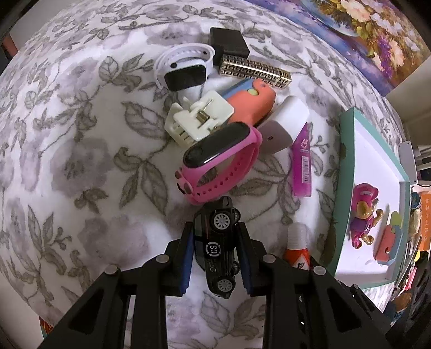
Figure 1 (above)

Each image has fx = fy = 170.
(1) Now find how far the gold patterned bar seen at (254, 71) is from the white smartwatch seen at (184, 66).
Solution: 7.4 cm
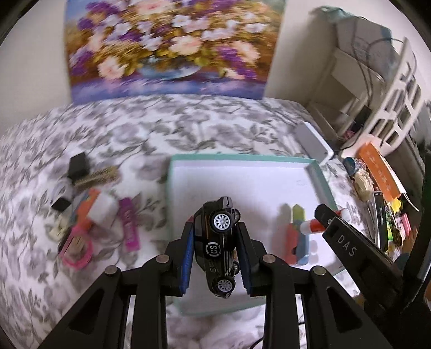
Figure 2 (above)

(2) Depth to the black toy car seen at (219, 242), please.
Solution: 9.8 cm
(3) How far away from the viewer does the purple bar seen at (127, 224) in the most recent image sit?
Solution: 20.0 cm
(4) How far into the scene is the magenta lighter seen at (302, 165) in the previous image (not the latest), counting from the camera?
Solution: 14.2 cm
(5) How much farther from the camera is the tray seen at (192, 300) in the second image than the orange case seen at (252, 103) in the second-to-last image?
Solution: 3.4 cm
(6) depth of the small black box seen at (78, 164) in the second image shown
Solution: 21.8 cm
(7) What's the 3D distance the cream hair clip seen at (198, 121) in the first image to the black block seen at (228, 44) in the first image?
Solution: 10.7 cm
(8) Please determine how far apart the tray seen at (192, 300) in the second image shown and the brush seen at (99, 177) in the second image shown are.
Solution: 22.3 cm
